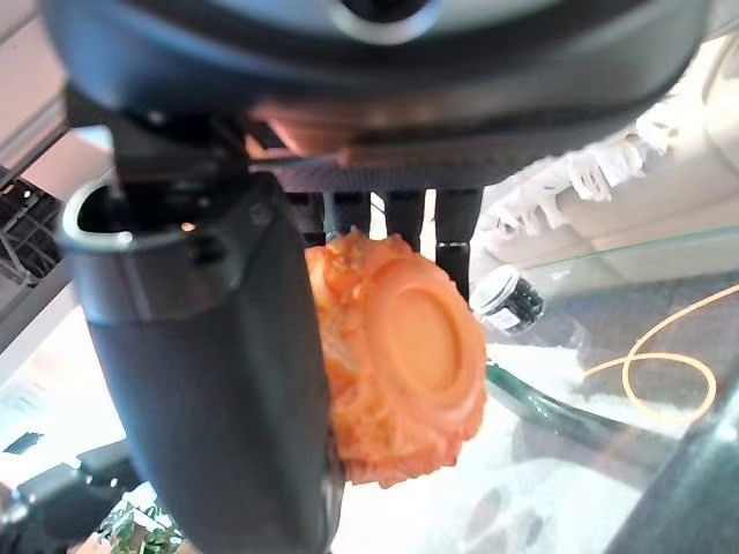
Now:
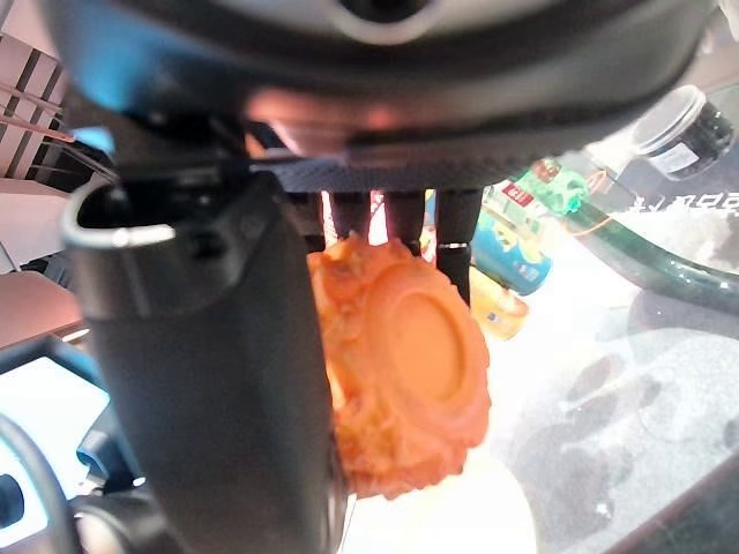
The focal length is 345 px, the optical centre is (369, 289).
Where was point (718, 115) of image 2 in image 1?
[531, 289]
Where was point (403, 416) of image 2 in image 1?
moved
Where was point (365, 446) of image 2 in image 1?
moved
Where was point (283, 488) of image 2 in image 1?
on the gripper
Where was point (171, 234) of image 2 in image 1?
moved
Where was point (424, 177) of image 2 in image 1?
on the gripper
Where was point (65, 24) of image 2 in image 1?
on the gripper
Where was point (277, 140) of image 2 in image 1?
on the gripper
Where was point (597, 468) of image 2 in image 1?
out of view
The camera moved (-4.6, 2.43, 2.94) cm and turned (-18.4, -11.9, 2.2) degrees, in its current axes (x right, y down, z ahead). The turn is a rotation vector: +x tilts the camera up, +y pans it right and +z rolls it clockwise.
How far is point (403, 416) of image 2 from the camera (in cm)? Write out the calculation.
Same point in image 1: it moved, so can't triangulate
Estimated depth ≈ 8.9 cm
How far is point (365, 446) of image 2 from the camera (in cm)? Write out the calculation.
Same point in image 1: it moved, so can't triangulate
Estimated depth ≈ 8.6 cm
